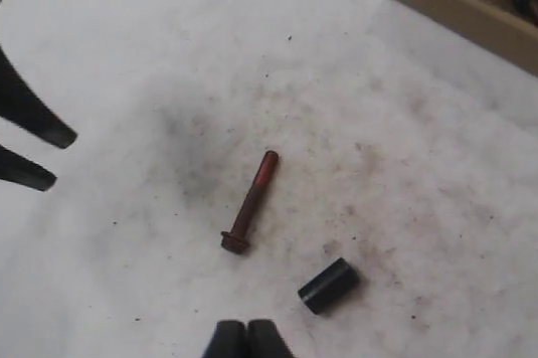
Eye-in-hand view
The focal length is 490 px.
Input: Estimate the distance between the camera and the sleeve seen at column 328, row 286.
(A) 5 inches
(B) 2 inches
(C) 11 inches
(D) 1 inch
Output: C
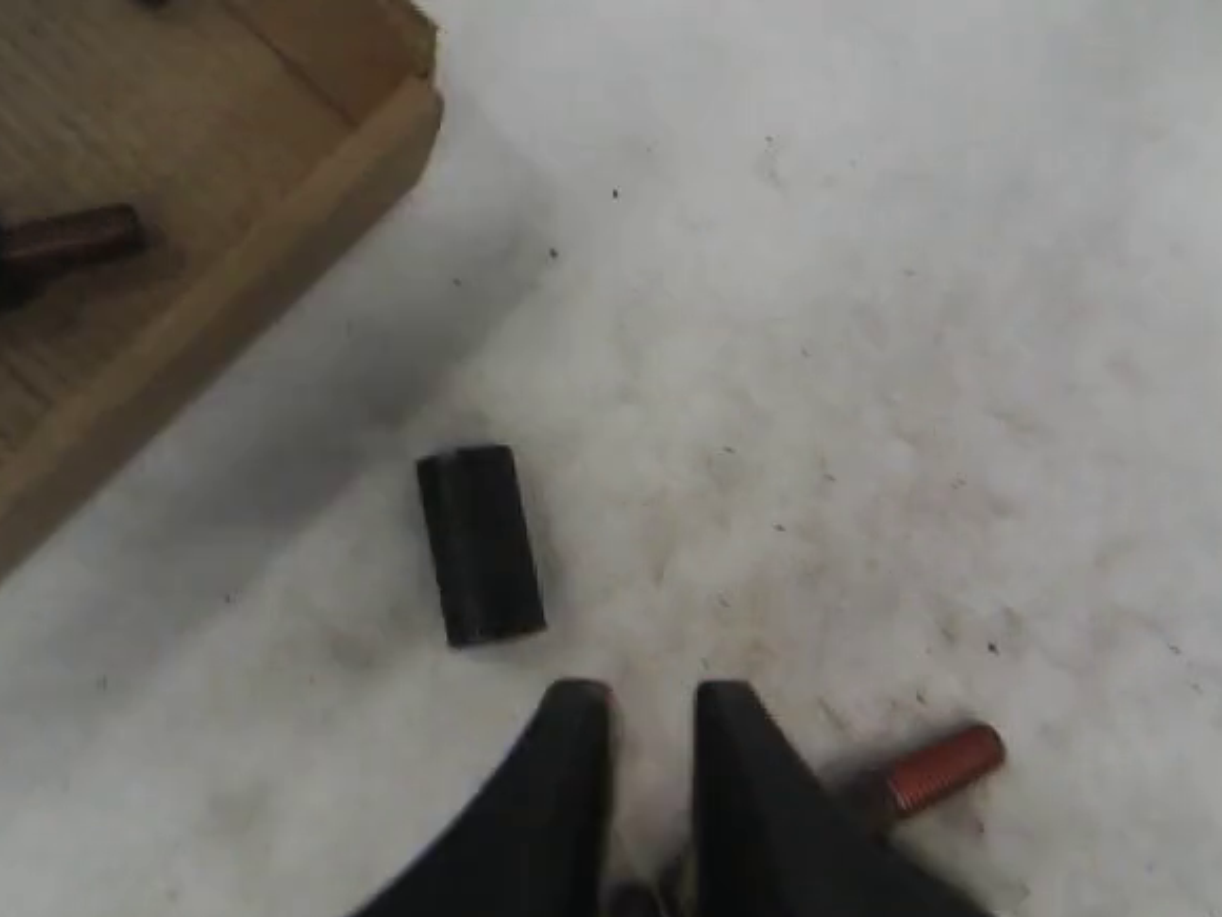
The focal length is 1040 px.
Input: Estimate the distance between the camera and the black sleeve seen at column 479, row 540.
(A) 8 inches
(B) 5 inches
Output: A
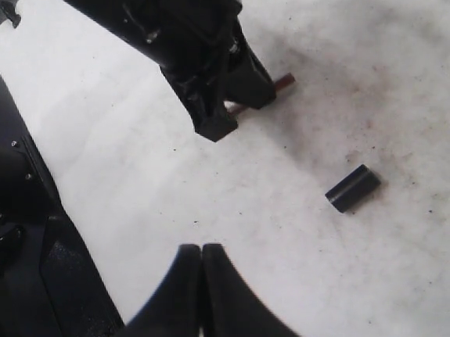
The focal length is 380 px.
Input: Estimate the distance between the camera and the sleeve seen at column 352, row 188.
(A) 10 inches
(B) 5 inches
(C) 20 inches
Output: A
